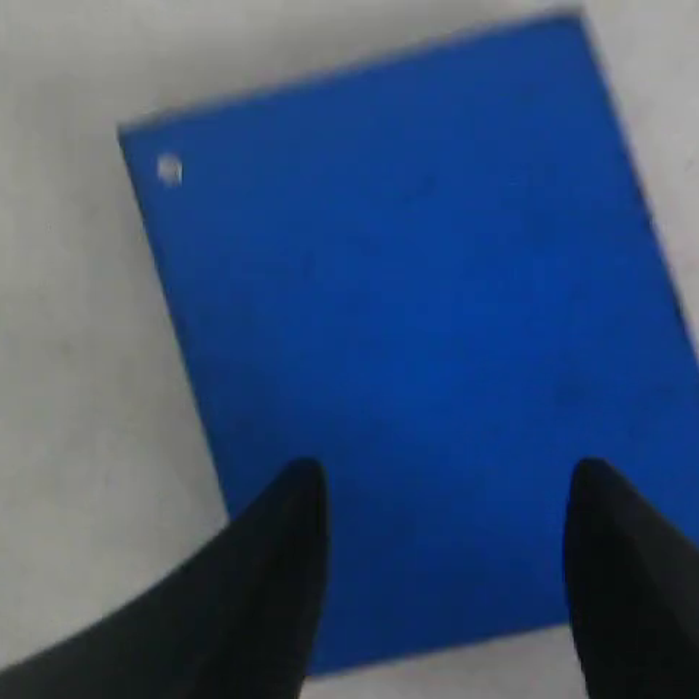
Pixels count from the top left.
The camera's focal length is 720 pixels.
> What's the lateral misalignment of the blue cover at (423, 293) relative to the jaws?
left: 0.6 centimeters
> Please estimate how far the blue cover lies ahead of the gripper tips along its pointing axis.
9.1 centimeters
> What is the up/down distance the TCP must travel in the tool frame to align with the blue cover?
up: 0.9 centimeters
